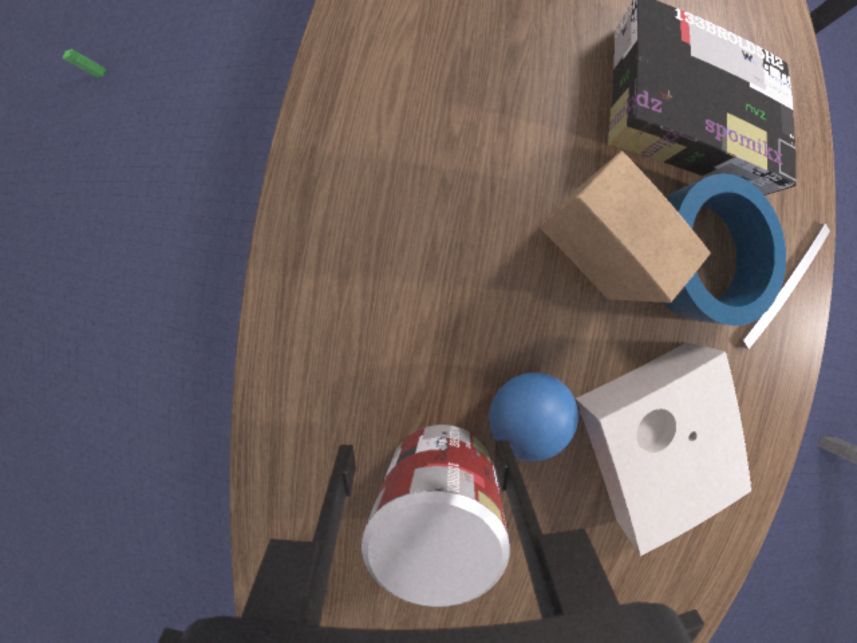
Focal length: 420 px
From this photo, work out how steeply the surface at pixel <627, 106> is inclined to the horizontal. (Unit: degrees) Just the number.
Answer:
90
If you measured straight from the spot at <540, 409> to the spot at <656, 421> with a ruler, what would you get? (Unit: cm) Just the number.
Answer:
8.7
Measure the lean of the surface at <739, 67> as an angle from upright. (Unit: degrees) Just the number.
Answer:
90
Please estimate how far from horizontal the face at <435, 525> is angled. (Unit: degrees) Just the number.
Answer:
0
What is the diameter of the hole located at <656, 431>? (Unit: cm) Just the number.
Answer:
2.9
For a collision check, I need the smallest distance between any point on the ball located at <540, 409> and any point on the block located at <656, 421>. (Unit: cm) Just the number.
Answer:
0.8
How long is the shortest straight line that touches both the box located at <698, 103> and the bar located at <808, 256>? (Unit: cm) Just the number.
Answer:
6.9
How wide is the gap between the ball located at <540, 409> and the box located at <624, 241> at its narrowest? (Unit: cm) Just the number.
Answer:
6.5
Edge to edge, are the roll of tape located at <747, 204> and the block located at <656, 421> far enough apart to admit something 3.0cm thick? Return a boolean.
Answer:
false
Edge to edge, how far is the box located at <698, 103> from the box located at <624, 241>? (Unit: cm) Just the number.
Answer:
4.8
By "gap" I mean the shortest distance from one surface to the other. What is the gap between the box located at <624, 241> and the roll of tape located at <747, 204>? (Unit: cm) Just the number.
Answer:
0.5
